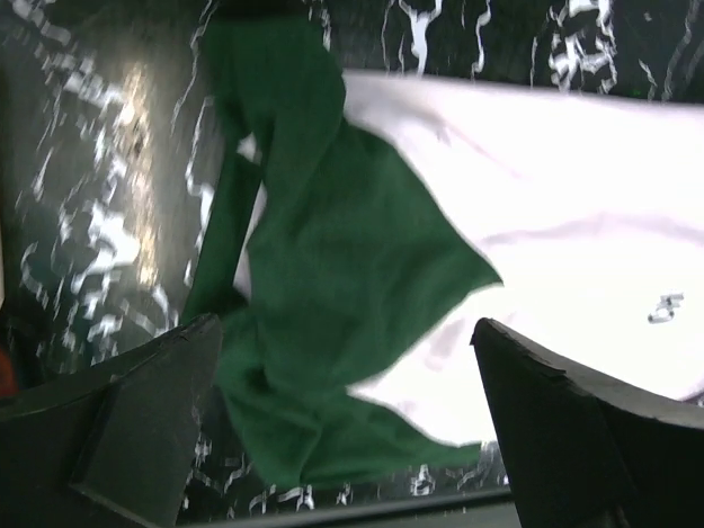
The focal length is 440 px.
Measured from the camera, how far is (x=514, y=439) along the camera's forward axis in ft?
0.374

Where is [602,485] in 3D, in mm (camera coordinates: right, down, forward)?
(44, 39, 76)

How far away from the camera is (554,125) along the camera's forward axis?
0.280 meters

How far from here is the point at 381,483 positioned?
0.444m

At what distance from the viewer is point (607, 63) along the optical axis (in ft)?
0.881

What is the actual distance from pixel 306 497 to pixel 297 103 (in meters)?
0.370

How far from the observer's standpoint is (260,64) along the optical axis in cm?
22.1

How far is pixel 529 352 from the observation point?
11.0 cm

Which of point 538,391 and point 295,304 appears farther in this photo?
point 295,304

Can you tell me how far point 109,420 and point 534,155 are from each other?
0.285 metres

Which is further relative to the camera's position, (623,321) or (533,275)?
(623,321)

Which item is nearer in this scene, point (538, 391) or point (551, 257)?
point (538, 391)

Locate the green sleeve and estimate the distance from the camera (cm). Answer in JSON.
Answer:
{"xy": [330, 274], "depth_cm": 25.6}

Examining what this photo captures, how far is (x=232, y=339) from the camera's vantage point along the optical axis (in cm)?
28.3

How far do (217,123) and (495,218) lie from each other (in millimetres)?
191

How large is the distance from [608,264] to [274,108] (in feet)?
0.965

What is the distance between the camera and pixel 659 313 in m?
0.407

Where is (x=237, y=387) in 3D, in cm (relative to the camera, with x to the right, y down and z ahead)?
(-8.4, 9.0, 31.9)
